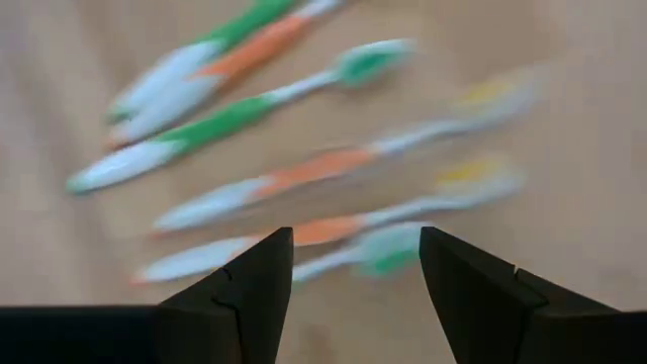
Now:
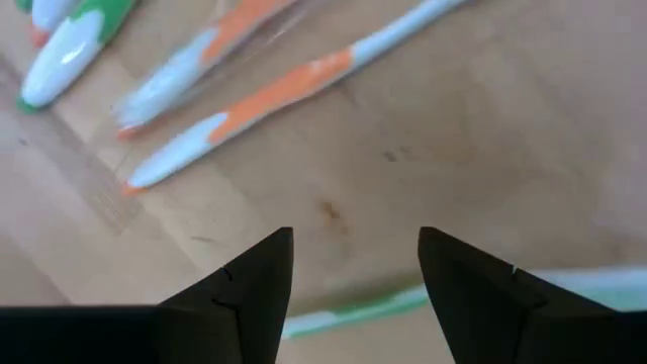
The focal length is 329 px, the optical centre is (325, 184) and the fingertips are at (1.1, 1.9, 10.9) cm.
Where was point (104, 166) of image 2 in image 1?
[121, 253]
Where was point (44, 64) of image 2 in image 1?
[106, 164]
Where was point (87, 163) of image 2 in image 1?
[108, 244]
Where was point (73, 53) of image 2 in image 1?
[126, 163]
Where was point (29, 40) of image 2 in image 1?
[100, 145]
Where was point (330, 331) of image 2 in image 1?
out of view
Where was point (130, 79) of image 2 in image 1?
[176, 193]
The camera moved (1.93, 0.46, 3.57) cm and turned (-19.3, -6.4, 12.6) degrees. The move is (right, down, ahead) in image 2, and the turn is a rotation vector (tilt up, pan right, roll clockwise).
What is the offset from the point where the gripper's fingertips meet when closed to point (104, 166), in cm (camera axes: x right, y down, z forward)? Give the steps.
Same point in image 1: (121, 253)
Lens distortion: small
Corrected for the turn = (121, 253) rotated by (19.3, 6.4, -12.6) degrees = (180, 176)
Disparity in x = 180 - 104 = 76 px
Pixels from centre = 180 - 325 = -145 px
Depth = (focal length * move right - pixels from centre * move ahead) / disparity = (329 * 1.93 - (-145) * 3.57) / 76 = (634.97 - (-517.65)) / 76 = 1152.62 / 76 = 15.2 cm
Right of the camera = (x - centre x) * depth / focal length = (104 - 325) * 15.2 / 329 = -10.2 cm
Down from the camera = (y - centre y) * depth / focal length = (166 - 184) * 15.2 / 329 = -0.8 cm
From the fingertips = (right, down, depth) - fingertips = (-10.2, -0.8, 15.2) - (1.1, 1.9, 10.9) = (-11.3, -2.7, 4.3) cm
If I closed now, would that point be between the fingertips? no
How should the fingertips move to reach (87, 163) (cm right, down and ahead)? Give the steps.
Same point in image 1: (108, 244)
Lens distortion: small
Corrected for the turn = (108, 244) rotated by (19.3, 6.4, -12.6) degrees = (167, 171)
Disparity in x = 167 - 87 = 80 px
Pixels from centre = 167 - 325 = -158 px
Depth = (focal length * move right - pixels from centre * move ahead) / disparity = (329 * 1.93 - (-158) * 3.57) / 80 = (634.97 - (-564.06)) / 80 = 1199.03 / 80 = 15.0 cm
Right of the camera ≈ -11.0 cm
Down from the camera ≈ -1.0 cm
From the fingertips = (right, down, depth) - fingertips = (-11.0, -1.0, 15.0) - (1.1, 1.9, 10.9) = (-12.1, -2.9, 4.1) cm
If I closed now, would that point be between the fingertips? no
